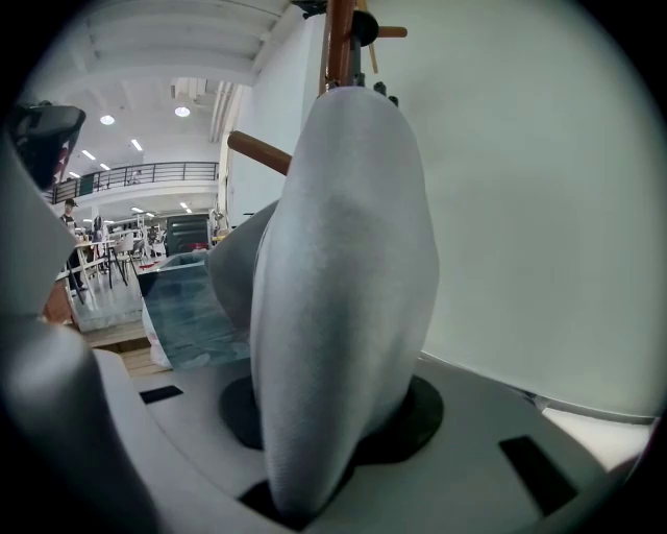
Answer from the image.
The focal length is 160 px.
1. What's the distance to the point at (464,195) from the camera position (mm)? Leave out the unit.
328
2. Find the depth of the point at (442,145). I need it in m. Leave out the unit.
0.333
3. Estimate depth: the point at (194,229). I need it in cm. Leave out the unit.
142.0
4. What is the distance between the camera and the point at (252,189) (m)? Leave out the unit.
1.034
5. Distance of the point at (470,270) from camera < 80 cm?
Yes
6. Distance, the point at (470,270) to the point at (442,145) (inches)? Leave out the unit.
14.3
